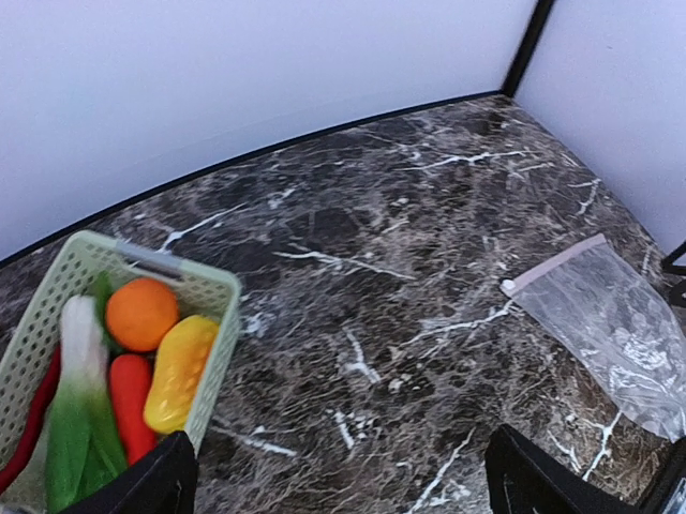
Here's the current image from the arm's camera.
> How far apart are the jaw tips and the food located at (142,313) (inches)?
11.0 inches.
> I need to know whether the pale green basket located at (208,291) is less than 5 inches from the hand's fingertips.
No.
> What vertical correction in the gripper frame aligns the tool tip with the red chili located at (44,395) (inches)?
5.7 inches down.
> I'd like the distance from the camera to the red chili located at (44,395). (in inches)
10.5 inches.
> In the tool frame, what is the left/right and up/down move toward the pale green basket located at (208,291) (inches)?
4.9 inches to the left, then 3.1 inches down.
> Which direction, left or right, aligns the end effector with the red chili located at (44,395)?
Left.
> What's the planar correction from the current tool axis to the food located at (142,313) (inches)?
7.1 inches to the left, then 3.3 inches down.
